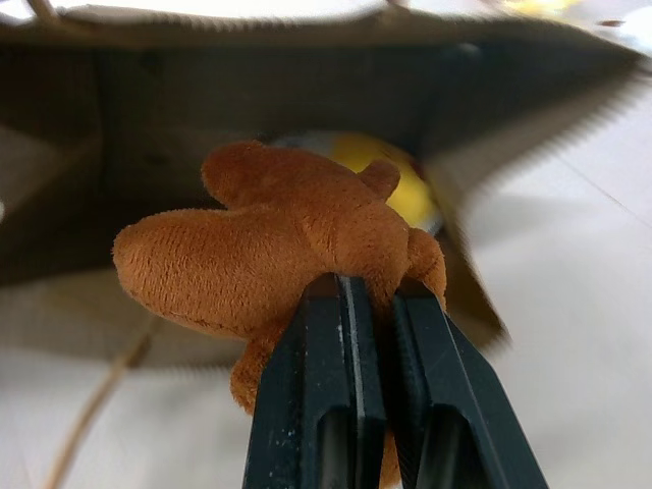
Question: From the camera's point of view, is the surface at (331, 221) or the surface at (138, 383) farther away? Answer in a sentence.
Answer: Given the surface at (138, 383) and the surface at (331, 221), the farther one from the lens is the surface at (138, 383).

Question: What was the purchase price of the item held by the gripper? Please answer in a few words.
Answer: Cannot be determined from the photo.

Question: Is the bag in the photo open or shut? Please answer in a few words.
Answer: It is open.

Question: Tell me the distance between the camera and the surface at (323, 214). Round it. Answer in a sentence.
Answer: The distance between the lens and the surface at (323, 214) is 0.10 meters.

Question: What's the depth of the reddish-brown plush bear seen at (276, 246) in this frame? Round it. Answer in a sentence.
Answer: The camera is separated from the reddish-brown plush bear seen at (276, 246) by 0.10 meters.

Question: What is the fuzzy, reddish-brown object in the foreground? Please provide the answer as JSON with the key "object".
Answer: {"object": "plush toy"}

Question: What distance is the surface at (326, 270) from the camera at? Round it. Answer in a sentence.
Answer: The picture puts the surface at (326, 270) at a depth of 0.09 meters.

